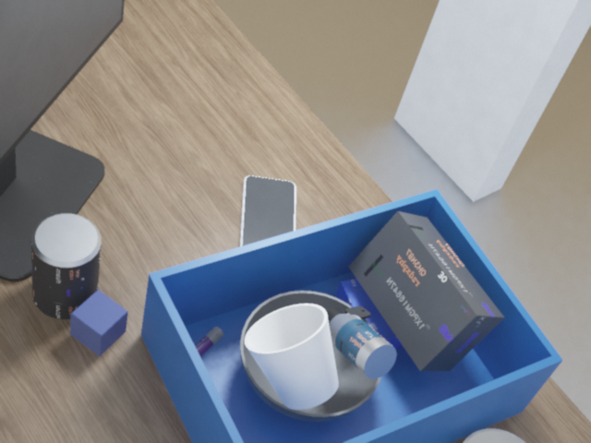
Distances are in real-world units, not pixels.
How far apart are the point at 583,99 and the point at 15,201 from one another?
220.6 cm

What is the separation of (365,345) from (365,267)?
0.154 m

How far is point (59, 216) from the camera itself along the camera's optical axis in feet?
3.444

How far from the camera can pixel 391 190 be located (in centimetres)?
255.6

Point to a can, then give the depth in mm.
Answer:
(65, 264), 1014 mm

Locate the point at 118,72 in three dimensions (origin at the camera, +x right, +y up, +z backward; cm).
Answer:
(-25.3, 21.4, -137.0)

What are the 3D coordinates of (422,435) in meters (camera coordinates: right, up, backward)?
(0.134, -0.226, -1.011)

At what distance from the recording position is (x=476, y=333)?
42.18 inches

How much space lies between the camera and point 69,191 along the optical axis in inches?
47.34

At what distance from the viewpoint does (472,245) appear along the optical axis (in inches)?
44.46

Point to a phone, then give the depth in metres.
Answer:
(267, 209), 1.251 metres

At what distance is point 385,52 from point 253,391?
200.0 centimetres

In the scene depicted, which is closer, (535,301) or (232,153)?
(232,153)

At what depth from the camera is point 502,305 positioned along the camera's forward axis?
3.622ft

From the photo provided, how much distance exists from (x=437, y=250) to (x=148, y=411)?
373 mm

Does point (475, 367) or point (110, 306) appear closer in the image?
point (110, 306)

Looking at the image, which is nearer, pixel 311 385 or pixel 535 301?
pixel 311 385

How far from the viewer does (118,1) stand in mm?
1267

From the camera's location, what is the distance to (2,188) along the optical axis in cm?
117.1
